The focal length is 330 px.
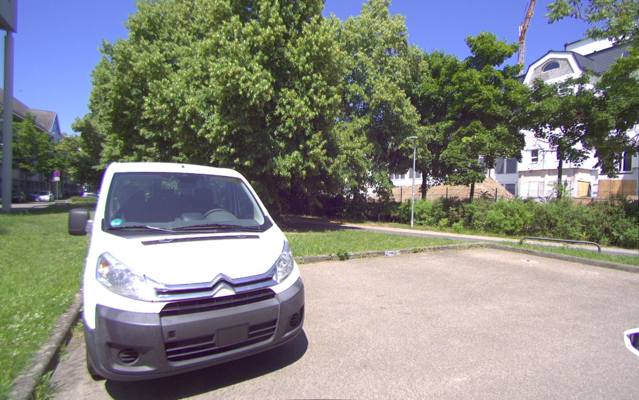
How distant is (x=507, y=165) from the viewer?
5056 cm

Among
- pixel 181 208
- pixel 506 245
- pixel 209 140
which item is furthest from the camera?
pixel 209 140

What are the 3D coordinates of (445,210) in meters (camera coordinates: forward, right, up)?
(17.43, 6.55, -0.39)

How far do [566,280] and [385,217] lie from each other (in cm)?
1470

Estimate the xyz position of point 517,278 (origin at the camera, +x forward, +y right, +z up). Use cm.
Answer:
(673, 401, -149)

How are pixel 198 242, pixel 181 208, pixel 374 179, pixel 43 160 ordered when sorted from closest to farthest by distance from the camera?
1. pixel 198 242
2. pixel 181 208
3. pixel 374 179
4. pixel 43 160

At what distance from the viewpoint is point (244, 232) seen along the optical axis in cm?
354

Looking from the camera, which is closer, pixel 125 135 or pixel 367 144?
pixel 367 144

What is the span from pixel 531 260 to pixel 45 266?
10.9m

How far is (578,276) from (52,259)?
10.7 metres

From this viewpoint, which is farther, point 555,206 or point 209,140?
point 555,206

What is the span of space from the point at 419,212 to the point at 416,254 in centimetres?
965

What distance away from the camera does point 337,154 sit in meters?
14.2

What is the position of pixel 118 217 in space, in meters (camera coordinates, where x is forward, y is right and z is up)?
(4.04, -2.50, -0.18)

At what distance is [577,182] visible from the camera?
40.4 m

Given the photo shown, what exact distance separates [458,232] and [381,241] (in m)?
6.46

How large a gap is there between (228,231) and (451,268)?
18.6 ft

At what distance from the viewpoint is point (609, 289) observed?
593 cm

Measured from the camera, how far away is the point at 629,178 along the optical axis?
37630 millimetres

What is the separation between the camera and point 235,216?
4871 mm

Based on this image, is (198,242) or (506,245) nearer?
(198,242)

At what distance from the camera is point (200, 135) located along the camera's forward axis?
12554 mm

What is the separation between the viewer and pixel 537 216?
13.8m
